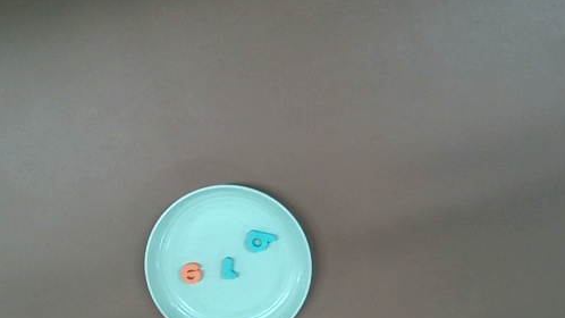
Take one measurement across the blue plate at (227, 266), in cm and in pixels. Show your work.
Actual size ≈ 19.8 cm
Edge pixels: (145, 265), (311, 265)
Size in the image = 311 - 145 = 166 px
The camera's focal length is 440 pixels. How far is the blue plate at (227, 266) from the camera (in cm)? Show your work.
Distance from the camera = focal length · actual size / size in the image = 440 · 19.8 / 166 = 52.5 cm
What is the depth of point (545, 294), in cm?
52.8
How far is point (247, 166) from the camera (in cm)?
52.5
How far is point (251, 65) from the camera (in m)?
0.507
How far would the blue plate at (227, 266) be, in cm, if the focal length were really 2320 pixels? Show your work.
Distance from the camera = focal length · actual size / size in the image = 2320 · 19.8 / 166 = 276.7 cm
